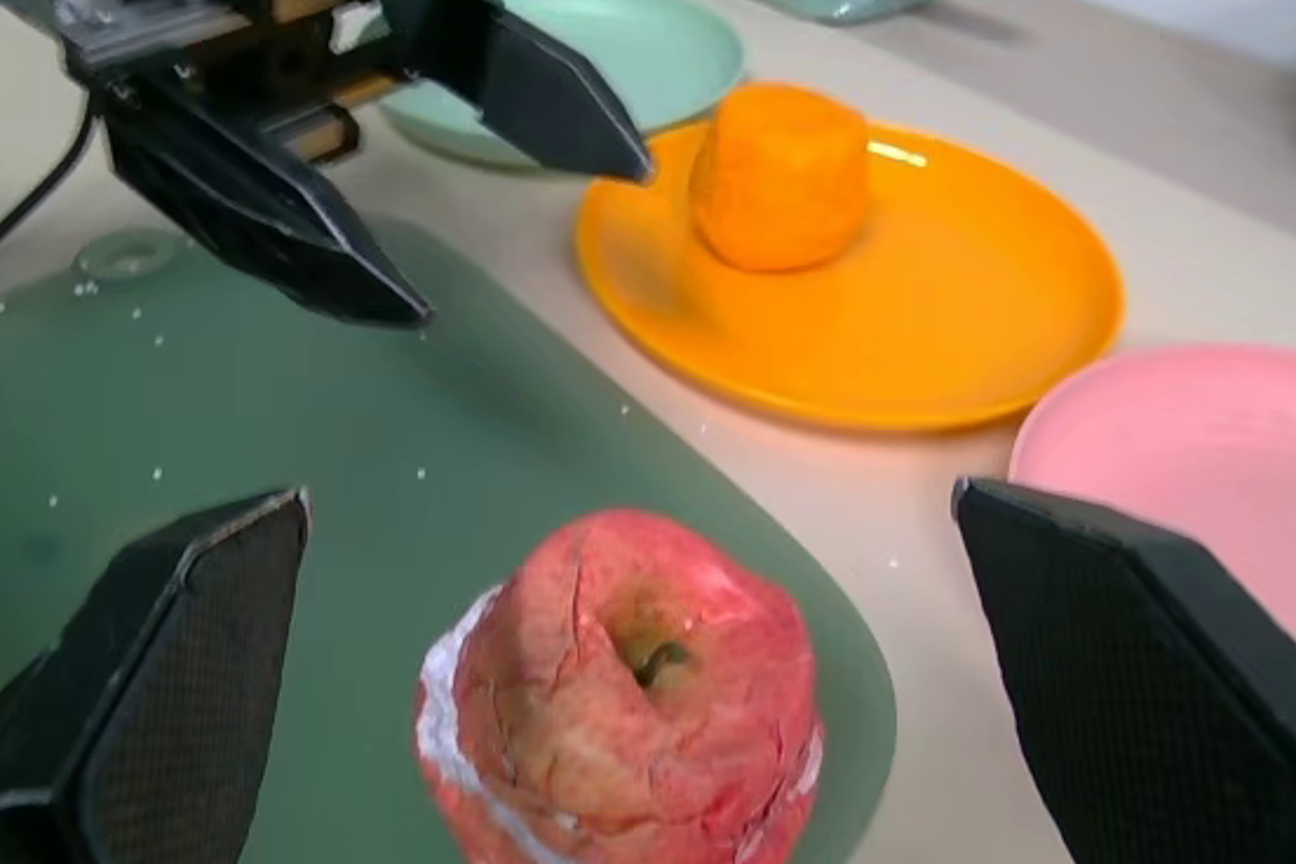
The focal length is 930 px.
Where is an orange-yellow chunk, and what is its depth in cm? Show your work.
Location: (783, 172)
Endpoints: (779, 83), (779, 271)
Size in the image = 271 - 83 = 188 px
Actual size: about 7.3 cm
Depth = focal length * actual size / size in the image = 930 * 7.3 / 188 = 36.1 cm
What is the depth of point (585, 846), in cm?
15.1
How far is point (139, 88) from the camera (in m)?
0.179
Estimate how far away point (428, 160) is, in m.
0.421
